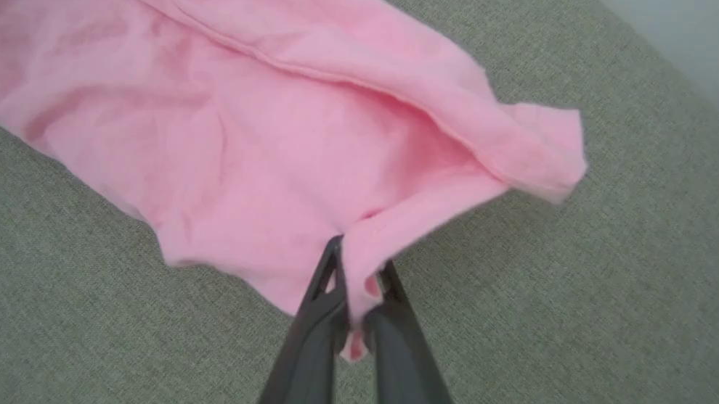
**Question:** is the spot at <701, 37> nearer to camera compared to the spot at <253, 43>
Return JSON.
**Answer:** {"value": false}

**Question:** Is the spot at <25, 35> less than 40 cm away from where the picture was taken? Return JSON.
**Answer:** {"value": true}

**Question:** Camera-to-spot at <343, 100> range? I need it in cm. Return JSON.
**Answer:** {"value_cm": 15.5}

**Question:** what is distance between the spot at <112, 162> and the spot at <343, 100>
I need it in cm. Return JSON.
**Answer:** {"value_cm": 10.9}

**Question:** What distance is there between the spot at <470, 21> and the spot at <25, 35>? I need it in cm. Return JSON.
**Answer:** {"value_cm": 23.6}

**Question:** Which is more close to camera, the spot at <470, 21> or the spot at <112, 162>? Return JSON.
**Answer:** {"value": "spot at <112, 162>"}

